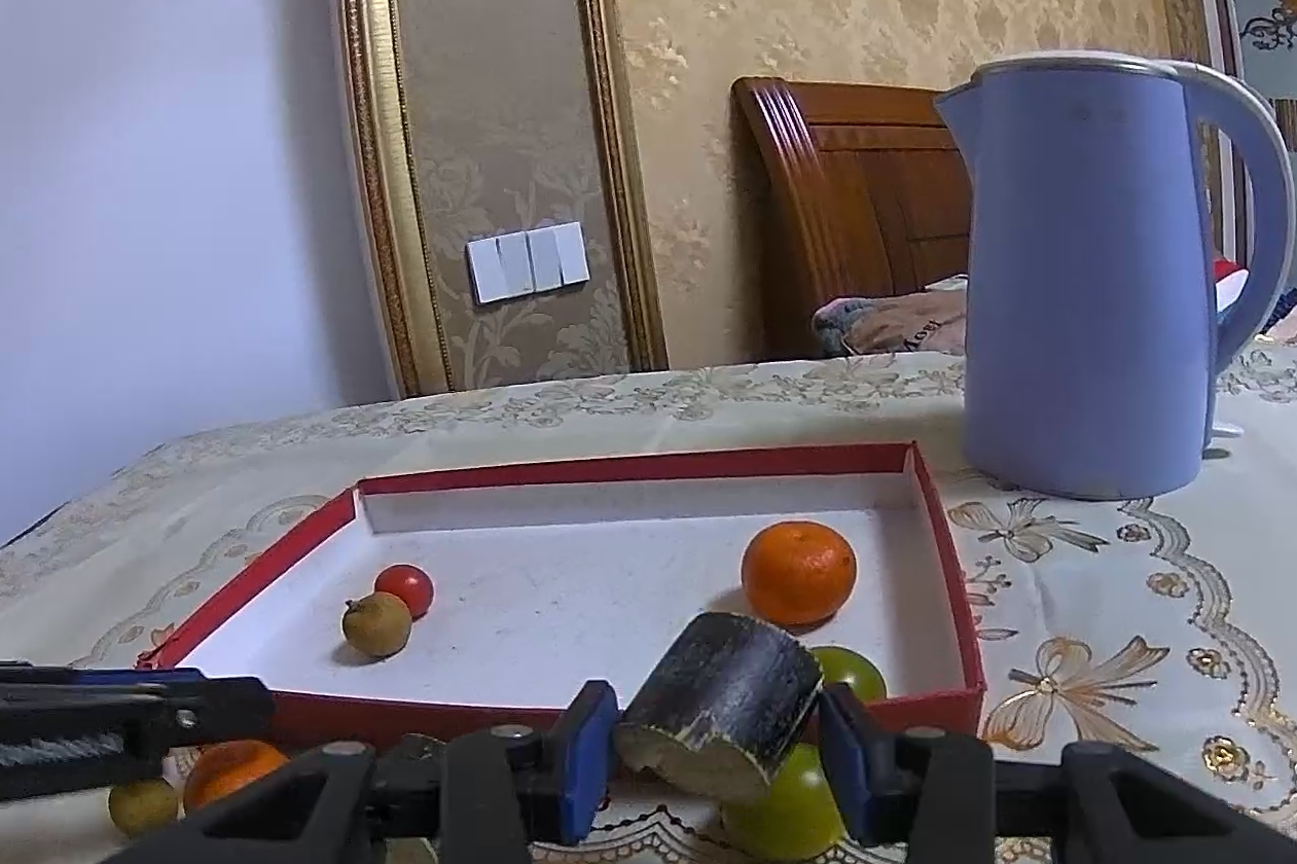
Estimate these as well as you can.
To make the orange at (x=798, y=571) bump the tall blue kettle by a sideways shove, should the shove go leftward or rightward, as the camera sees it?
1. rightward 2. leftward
1.

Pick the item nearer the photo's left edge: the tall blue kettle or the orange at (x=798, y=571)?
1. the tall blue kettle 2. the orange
2.

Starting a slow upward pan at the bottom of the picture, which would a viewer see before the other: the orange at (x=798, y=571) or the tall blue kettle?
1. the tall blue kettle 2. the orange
2.

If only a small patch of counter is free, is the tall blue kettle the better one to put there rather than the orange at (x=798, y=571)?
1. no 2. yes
1.

